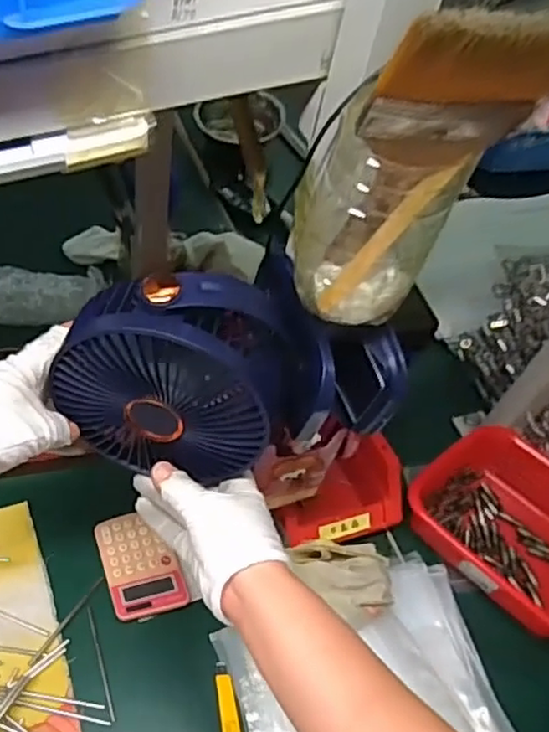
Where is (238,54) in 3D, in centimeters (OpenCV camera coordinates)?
(-2.6, -14.1, 37.5)

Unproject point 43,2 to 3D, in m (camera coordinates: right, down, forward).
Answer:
(-0.094, -0.133, 0.283)

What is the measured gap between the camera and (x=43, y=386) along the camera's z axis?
41.8 centimetres

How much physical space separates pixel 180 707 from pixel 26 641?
0.170m

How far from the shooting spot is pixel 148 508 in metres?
0.475

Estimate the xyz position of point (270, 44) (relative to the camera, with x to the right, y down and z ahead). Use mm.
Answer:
(-11, -144, 378)

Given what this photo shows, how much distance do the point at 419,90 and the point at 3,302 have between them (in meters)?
0.651

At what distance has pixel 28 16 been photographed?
0.926ft

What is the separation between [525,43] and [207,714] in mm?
511

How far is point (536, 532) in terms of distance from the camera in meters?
0.756

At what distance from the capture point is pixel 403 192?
1.181ft

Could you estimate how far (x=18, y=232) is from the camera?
2.835 feet

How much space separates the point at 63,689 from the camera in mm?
530

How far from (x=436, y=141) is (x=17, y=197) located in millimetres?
662

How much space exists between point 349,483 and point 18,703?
1.390 feet

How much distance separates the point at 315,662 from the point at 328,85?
30.0cm

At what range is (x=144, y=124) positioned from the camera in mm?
356

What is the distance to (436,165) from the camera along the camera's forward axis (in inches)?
13.68
